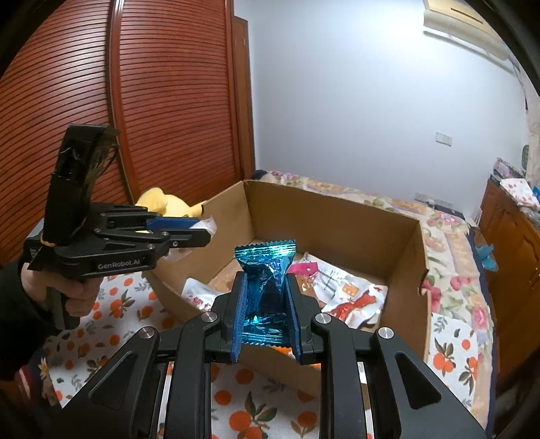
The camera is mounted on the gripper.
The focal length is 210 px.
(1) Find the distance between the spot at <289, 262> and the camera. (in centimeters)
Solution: approx. 12.1 centimeters
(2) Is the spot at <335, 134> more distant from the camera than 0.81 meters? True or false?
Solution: true
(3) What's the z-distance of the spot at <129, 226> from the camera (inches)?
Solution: approx. 7.2 inches
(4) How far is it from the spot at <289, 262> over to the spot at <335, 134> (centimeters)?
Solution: approx. 193.4 centimeters
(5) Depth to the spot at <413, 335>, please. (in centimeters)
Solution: approx. 12.6 centimeters
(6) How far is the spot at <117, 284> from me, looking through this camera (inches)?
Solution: approx. 12.4 inches
